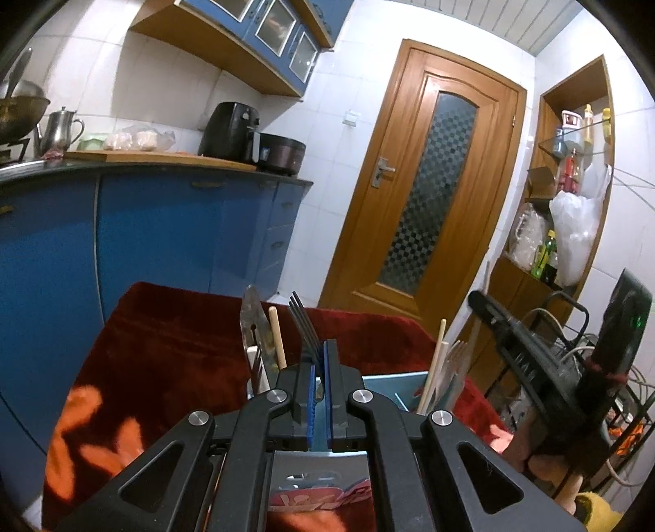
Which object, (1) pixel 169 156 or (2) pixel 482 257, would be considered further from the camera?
(2) pixel 482 257

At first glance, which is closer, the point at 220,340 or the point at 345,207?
the point at 220,340

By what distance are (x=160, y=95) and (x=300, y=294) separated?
1443 mm

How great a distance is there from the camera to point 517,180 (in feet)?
3.552

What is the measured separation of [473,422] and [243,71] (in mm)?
1573

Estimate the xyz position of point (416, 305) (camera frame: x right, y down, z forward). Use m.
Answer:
(0.586, 0.159, 1.495)

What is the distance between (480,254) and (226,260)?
1362 millimetres

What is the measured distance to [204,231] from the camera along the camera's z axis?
0.749 metres

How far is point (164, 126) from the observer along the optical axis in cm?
81.3

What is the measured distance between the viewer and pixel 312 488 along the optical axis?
0.404 ft

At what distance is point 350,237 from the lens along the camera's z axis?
1.487 m

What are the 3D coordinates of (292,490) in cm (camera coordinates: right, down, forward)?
(-1.9, 13.7, 12.1)

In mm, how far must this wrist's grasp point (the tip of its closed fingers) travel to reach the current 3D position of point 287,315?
293

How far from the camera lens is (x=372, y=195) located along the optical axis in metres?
1.379

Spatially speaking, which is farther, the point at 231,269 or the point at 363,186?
the point at 363,186

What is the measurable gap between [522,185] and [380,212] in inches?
35.37

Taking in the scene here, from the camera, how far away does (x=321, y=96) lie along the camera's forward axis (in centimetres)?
125.4

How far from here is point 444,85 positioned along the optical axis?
1.034m

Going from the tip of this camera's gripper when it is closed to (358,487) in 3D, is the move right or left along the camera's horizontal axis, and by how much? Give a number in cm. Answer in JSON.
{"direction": "right", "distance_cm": 2.6}

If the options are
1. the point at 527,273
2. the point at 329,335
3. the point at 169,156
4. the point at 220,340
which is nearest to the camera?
the point at 220,340

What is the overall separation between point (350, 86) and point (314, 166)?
57.7cm

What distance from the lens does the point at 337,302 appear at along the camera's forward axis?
1.635 meters

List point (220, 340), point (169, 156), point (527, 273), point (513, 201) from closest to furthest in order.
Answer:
point (220, 340) → point (169, 156) → point (527, 273) → point (513, 201)

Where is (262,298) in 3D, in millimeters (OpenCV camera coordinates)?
(-362, 113, 1506)

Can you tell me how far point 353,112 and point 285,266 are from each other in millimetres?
1074

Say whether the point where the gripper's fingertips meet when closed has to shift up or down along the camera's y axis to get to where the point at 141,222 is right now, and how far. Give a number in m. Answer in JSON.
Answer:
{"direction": "up", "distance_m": 0.174}

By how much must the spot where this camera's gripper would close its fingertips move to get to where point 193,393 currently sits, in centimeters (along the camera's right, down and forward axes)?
(-13.3, 8.4, 9.0)
